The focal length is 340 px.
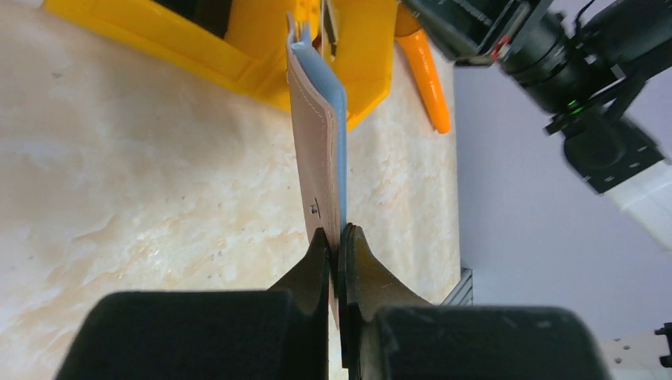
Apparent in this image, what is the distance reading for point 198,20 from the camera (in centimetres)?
24.6

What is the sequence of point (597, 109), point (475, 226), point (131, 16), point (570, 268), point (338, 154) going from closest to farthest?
point (338, 154)
point (131, 16)
point (597, 109)
point (570, 268)
point (475, 226)

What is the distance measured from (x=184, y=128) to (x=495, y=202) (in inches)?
26.30

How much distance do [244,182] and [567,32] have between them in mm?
310

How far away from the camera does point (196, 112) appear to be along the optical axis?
0.833 feet

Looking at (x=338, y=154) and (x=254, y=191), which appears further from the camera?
(x=254, y=191)

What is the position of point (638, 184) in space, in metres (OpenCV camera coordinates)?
(0.262, -0.005, 0.299)

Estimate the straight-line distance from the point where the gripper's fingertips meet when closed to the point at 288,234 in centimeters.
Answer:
19.4

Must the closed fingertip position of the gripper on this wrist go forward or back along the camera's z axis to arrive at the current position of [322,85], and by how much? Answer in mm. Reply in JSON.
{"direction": "back", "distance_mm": 43}

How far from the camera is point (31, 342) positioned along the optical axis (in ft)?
0.601

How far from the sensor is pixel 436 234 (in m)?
0.635

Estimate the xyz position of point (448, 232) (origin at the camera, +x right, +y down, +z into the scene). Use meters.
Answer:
(0.213, 0.085, 0.686)

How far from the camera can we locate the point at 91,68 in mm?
200

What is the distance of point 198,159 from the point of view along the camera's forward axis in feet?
0.842

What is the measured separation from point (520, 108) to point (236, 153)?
0.596 m

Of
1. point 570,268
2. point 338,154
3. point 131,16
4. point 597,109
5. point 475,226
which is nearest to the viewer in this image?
point 338,154

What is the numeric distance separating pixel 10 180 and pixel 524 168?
74.8 cm

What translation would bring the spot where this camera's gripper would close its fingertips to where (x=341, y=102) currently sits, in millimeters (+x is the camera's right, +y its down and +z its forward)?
(0, -46, -46)

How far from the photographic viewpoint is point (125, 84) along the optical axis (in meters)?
0.215

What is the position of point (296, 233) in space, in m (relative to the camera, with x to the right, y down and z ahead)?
(-0.045, 0.043, 0.343)

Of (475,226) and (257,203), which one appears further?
(475,226)

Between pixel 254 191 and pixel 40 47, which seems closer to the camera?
pixel 40 47

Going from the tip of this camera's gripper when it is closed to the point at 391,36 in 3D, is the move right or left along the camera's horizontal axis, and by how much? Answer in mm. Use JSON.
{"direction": "right", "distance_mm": 48}

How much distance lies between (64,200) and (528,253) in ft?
2.551

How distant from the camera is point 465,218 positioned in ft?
2.582

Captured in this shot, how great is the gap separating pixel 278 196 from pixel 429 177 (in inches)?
13.79

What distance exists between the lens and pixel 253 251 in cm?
30.1
